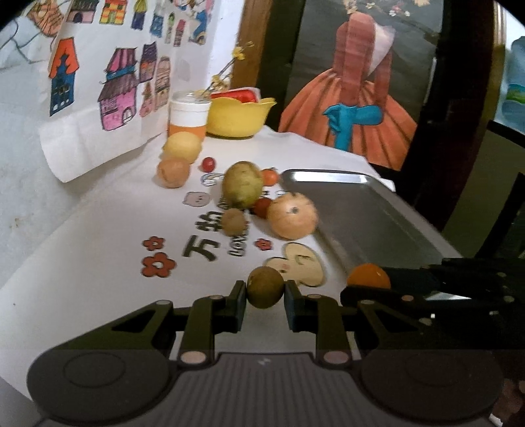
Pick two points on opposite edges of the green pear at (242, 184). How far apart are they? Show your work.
Physical size ≈ 4.9 cm
Endpoints: (222, 180), (263, 189)
Apparent size = √((263 − 222)² + (189 − 180)²) = 42 px
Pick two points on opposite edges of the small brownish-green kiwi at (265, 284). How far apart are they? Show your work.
Physical size ≈ 2.8 cm
Endpoints: (262, 308), (268, 266)
Apparent size = √((268 − 262)² + (308 − 266)²) = 42 px
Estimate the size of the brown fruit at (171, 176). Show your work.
Physical size ≈ 4.0 cm
Endpoints: (170, 188), (175, 157)
Apparent size = √((175 − 170)² + (188 − 157)²) = 31 px
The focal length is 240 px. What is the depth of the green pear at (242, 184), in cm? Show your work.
Depth = focal length × physical size / apparent size = 240 × 4.9 / 42 = 28.0 cm
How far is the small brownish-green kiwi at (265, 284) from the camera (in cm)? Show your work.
Depth = focal length × physical size / apparent size = 240 × 2.8 / 42 = 16.0 cm
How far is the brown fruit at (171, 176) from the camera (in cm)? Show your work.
Depth = focal length × physical size / apparent size = 240 × 4.0 / 31 = 31.0 cm
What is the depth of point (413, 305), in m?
0.104
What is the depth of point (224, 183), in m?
0.277
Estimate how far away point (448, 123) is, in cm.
78.2
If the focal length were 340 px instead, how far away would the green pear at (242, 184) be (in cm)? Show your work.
Depth = focal length × physical size / apparent size = 340 × 4.9 / 42 = 39.7 cm
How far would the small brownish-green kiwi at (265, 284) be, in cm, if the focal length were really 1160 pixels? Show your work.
Depth = focal length × physical size / apparent size = 1160 × 2.8 / 42 = 77.3 cm
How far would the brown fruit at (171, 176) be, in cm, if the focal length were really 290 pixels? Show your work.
Depth = focal length × physical size / apparent size = 290 × 4.0 / 31 = 37.4 cm
